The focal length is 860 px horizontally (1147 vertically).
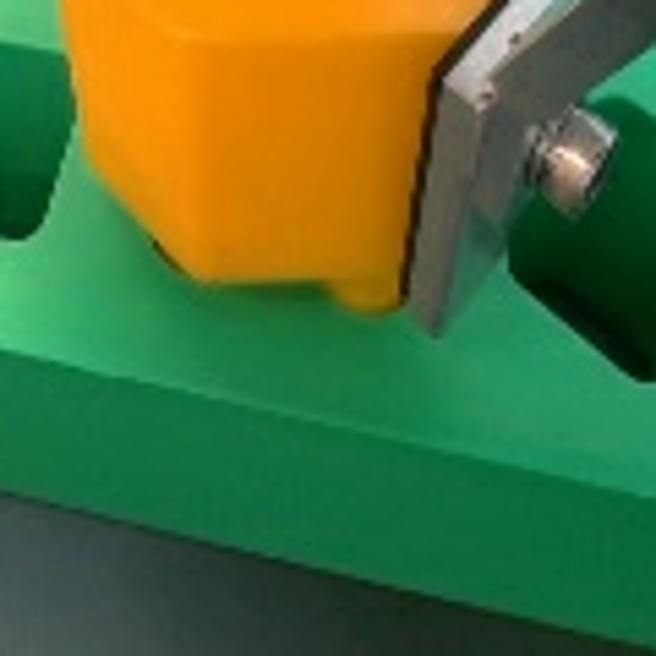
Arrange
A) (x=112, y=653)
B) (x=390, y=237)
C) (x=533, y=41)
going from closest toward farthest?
(x=533, y=41), (x=390, y=237), (x=112, y=653)

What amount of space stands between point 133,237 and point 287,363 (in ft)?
0.115

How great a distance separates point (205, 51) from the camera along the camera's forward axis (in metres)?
0.116

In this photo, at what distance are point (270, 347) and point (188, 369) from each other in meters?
0.015

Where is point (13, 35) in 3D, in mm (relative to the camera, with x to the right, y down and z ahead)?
(-67, -47, 177)

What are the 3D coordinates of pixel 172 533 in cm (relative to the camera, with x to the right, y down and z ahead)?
(-3.4, 3.4, 18.4)

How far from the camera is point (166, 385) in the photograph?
0.477 feet

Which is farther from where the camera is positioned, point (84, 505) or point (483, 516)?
point (84, 505)

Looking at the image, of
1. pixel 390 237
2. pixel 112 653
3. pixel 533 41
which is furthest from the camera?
pixel 112 653

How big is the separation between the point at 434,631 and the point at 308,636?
27 mm

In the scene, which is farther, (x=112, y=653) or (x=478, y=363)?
(x=112, y=653)

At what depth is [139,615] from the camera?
0.584 ft

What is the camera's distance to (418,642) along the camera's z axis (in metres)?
0.182

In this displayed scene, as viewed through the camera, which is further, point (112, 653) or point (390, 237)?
point (112, 653)

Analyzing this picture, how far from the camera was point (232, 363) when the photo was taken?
0.148 m

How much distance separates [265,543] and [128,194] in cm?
6.3

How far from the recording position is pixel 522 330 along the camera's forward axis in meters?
0.157

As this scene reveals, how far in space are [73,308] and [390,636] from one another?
8.4 cm

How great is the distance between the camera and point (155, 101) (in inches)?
5.04

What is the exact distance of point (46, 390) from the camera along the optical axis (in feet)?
0.502

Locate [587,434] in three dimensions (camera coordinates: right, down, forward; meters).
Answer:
(0.044, 0.014, 0.149)

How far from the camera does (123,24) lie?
0.410 feet

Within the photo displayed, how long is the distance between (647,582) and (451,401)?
49 mm
